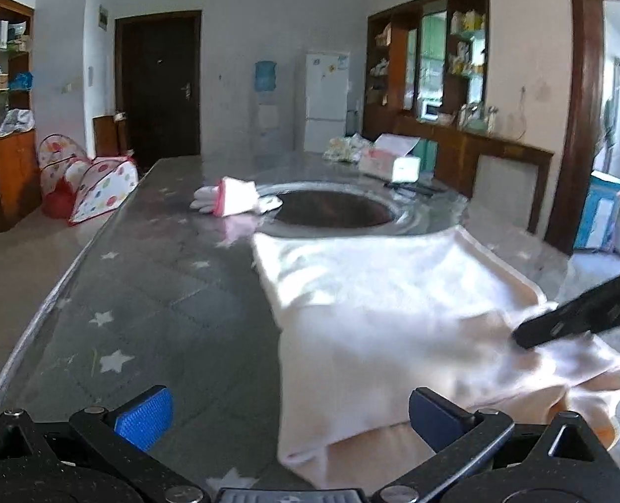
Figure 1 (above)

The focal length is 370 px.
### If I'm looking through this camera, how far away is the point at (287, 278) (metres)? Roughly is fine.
Looks like 0.3 m.

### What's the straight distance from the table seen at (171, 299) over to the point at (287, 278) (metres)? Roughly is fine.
Looks like 0.1 m.

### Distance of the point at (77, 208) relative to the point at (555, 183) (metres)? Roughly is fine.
They're about 3.3 m apart.

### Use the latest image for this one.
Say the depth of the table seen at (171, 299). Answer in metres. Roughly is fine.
Its depth is about 0.3 m.

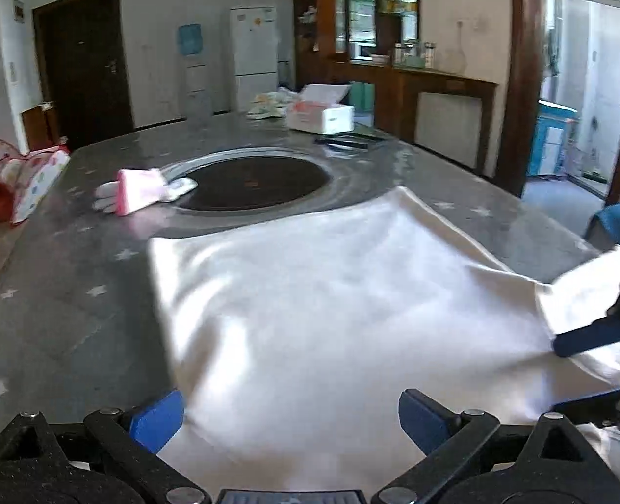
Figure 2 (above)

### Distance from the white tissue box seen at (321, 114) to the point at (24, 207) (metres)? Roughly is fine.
approx 2.5 m

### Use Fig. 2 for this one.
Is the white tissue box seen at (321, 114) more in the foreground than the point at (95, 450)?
no

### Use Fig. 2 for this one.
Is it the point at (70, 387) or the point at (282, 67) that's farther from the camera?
It's the point at (282, 67).

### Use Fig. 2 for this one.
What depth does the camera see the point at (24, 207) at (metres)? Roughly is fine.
I'd say 2.1 m.

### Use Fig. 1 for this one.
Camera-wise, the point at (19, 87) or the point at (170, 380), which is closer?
It looks like the point at (170, 380) is nearer.

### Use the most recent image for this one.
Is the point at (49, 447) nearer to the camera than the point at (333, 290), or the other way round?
The point at (49, 447), it seems.

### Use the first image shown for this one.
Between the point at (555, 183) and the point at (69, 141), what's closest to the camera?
I'd say the point at (555, 183).

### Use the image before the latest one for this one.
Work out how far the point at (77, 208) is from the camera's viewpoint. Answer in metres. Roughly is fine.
The point at (77, 208) sits about 2.4 m away.

